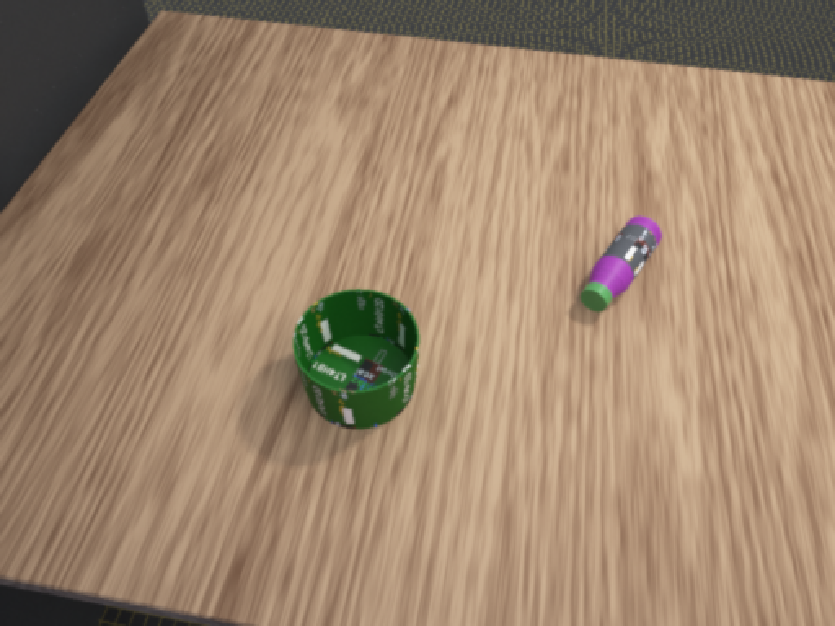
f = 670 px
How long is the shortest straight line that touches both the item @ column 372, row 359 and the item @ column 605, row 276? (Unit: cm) Around 19 cm.
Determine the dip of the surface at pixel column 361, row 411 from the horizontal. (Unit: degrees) Around 87°.
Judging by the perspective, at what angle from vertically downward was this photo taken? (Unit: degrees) Around 37°.
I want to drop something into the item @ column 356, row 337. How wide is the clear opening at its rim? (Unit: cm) Around 11 cm.
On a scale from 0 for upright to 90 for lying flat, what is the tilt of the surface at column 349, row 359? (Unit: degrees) Around 90°.
